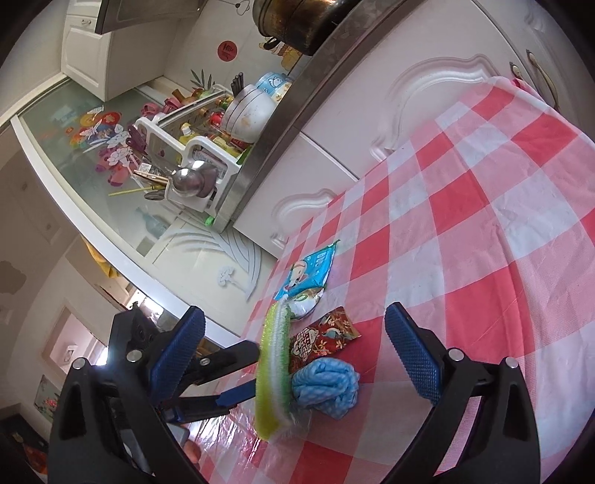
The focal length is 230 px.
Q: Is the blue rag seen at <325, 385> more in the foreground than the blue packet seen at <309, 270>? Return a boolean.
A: True
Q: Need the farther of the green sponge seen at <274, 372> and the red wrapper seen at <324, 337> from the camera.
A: red wrapper
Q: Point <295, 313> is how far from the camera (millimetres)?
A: 255
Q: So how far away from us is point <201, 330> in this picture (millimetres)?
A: 102
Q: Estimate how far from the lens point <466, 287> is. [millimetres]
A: 113
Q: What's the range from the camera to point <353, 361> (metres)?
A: 0.163
